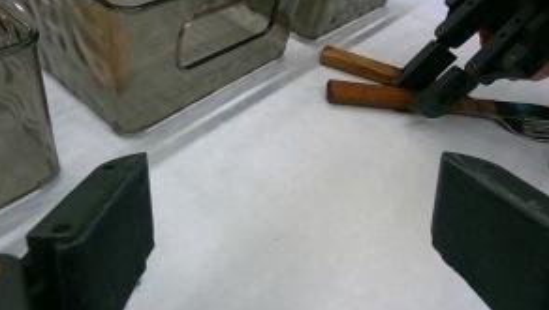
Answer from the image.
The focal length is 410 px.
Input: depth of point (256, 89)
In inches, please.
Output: Its depth is about 10.9 in.
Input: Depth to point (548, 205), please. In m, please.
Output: Somewhere near 0.076 m.
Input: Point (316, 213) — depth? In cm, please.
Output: It's roughly 21.5 cm from the lens.
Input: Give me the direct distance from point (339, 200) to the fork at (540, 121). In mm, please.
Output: They're about 201 mm apart.
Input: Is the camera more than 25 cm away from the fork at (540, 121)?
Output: yes
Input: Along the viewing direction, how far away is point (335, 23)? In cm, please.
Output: Roughly 35.0 cm.
